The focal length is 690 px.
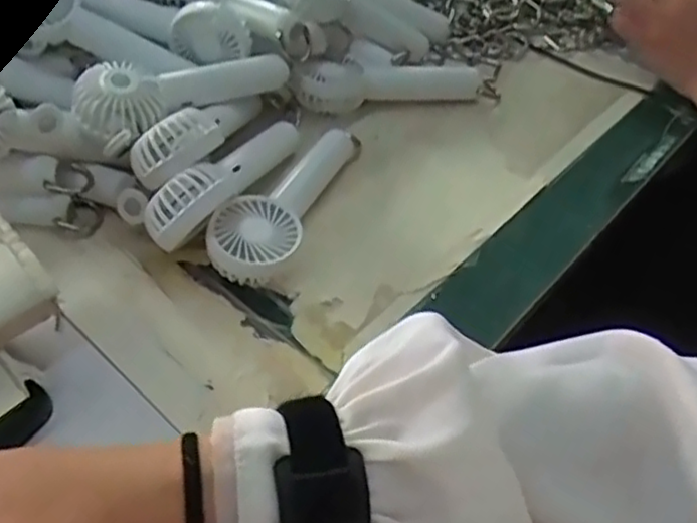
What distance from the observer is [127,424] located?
0.374 meters

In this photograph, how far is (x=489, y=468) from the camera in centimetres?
26.5

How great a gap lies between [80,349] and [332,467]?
0.204m

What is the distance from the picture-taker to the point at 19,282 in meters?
0.362

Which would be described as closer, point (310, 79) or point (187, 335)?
point (187, 335)

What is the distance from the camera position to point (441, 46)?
60.1cm

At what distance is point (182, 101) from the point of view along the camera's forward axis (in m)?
0.462

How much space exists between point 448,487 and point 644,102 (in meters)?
0.434

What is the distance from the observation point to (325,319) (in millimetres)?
420

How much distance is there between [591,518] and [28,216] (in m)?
0.374

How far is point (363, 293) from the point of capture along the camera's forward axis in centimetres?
43.2

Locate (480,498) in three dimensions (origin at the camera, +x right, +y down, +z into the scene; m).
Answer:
(0.051, 0.092, 0.269)

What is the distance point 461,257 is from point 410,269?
0.115 feet

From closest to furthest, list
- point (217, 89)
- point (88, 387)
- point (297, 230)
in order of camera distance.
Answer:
point (88, 387), point (297, 230), point (217, 89)

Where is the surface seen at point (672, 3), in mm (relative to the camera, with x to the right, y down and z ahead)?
(258, -206, 551)

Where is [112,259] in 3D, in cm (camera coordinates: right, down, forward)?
(-15.0, -0.1, 43.7)

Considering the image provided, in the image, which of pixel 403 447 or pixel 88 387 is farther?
pixel 88 387

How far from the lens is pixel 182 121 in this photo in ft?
1.357

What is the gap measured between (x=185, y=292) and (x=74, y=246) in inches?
3.37

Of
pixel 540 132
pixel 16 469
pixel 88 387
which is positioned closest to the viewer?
pixel 16 469

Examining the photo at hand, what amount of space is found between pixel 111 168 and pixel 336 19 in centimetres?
19.8

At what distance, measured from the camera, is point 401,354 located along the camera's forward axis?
0.285 metres

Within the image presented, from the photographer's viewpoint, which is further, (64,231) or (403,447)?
(64,231)
